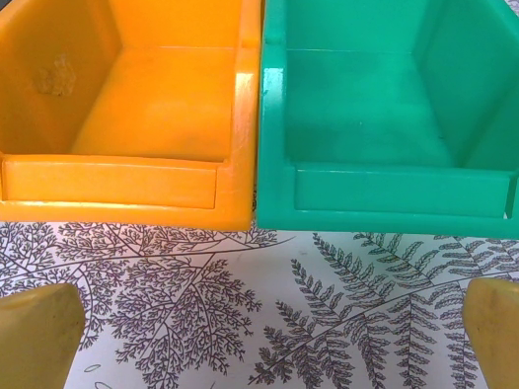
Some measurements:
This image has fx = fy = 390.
distance, fingertips to the green bin at (414, 101) (millimeters): 201
fingertip plane to the orange-yellow bin at (107, 89) (millimeters): 186
left/right shift for the orange-yellow bin at (107, 89) (millimeters; use signs: + is right): -110
